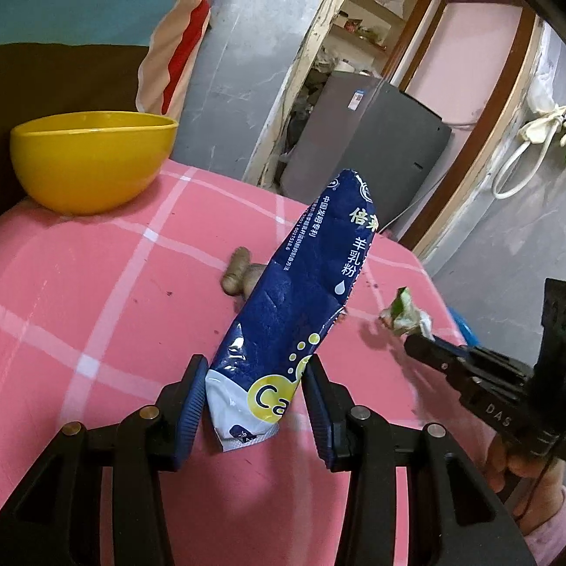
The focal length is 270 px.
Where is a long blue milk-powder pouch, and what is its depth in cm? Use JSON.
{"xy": [303, 288], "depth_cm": 12.3}
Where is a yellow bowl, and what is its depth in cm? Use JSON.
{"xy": [92, 159], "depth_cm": 12.1}
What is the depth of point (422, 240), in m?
0.862
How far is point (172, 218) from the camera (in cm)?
19.4
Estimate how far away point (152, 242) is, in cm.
16.9
